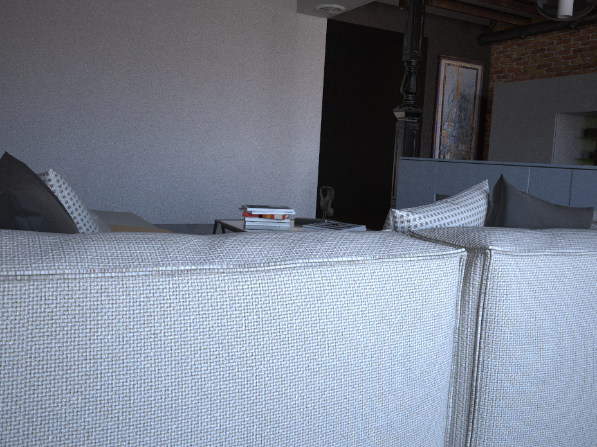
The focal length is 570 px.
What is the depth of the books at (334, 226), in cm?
306.9
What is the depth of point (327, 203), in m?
3.450
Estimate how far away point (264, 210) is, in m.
3.222
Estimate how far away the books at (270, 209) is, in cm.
322.8
